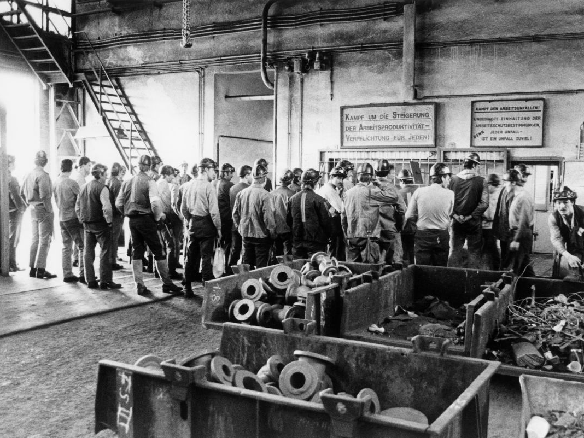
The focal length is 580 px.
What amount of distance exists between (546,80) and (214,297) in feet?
28.2

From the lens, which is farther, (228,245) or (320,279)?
(228,245)

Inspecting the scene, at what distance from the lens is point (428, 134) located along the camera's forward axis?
1217cm

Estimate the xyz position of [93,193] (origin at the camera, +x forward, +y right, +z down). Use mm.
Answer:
(8975, -3067, -396)

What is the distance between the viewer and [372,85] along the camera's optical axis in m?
12.7

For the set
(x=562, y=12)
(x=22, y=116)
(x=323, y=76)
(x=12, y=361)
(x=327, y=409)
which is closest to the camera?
(x=327, y=409)

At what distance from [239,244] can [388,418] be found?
768 centimetres

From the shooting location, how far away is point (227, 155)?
1537 cm

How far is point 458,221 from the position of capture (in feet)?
29.7

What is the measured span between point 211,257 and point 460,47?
22.2 feet

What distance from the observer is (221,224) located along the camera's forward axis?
9689 millimetres

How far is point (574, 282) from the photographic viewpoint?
6.19 meters

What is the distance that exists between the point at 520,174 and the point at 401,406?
20.7 ft

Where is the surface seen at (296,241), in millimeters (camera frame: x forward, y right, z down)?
(8508, 68, 327)

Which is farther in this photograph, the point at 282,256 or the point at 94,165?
the point at 94,165

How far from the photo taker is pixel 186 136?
49.5 ft

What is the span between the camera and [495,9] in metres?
11.5

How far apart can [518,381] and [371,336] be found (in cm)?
135

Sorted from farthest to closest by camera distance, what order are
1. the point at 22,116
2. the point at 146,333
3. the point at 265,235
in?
the point at 22,116
the point at 265,235
the point at 146,333

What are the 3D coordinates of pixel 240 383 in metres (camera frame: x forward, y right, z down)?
(3.05, -0.27, 0.86)

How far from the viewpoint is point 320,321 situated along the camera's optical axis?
5.15 m

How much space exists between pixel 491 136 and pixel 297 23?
4986 millimetres
